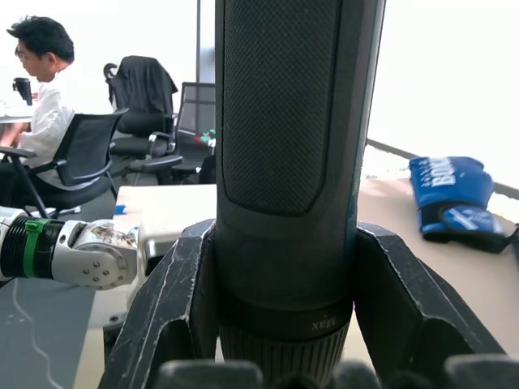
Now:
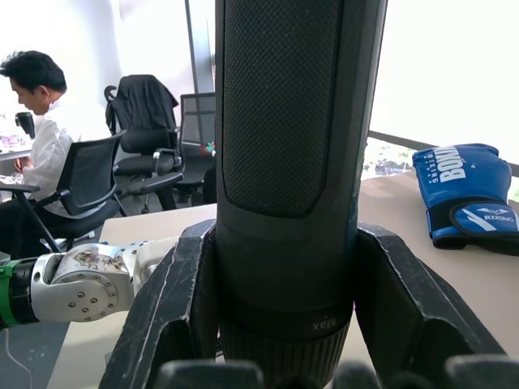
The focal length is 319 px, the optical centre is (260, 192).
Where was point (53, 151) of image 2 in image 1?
[55, 120]
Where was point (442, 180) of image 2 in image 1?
[433, 184]
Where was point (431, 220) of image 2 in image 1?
[422, 216]
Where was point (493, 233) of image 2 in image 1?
[474, 232]
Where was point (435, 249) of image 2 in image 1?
[423, 241]
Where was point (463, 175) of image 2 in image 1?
[452, 181]
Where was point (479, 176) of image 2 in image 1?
[466, 184]
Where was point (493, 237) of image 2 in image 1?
[474, 236]
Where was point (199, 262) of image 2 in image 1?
on the gripper
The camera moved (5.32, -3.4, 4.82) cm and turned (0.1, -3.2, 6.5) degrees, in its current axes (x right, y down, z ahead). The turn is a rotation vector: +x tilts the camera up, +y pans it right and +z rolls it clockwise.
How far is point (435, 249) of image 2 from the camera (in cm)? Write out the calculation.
In image 1: (423, 241)
Lens distortion: small
With the camera's turn undone = (423, 241) rotated by (-0.1, 3.2, -6.5) degrees = (451, 223)
Shift in y = 223 - 249 = -26 px
Pixels from centre = 223 - 192 = 31 px
Depth = (focal length · move down - pixels from centre · move ahead) / shift = (319 · (-3.4) - 31 · 4.82) / (-26) = (-1084.6 - 149.42) / (-26) = -1234.02 / (-26) = 47.5 cm
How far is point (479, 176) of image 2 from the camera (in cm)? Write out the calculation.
In image 1: (466, 184)
Lens distortion: small
With the camera's turn undone = (466, 184) rotated by (-0.1, 3.2, -6.5) degrees = (490, 159)
Shift in y = 159 - 176 = -17 px
Pixels from centre = 159 - 192 = -33 px
Depth = (focal length · move down - pixels from centre · move ahead) / shift = (319 · (-3.4) - (-33) · 4.82) / (-17) = (-1084.6 - (-159.06)) / (-17) = -925.54 / (-17) = 54.4 cm
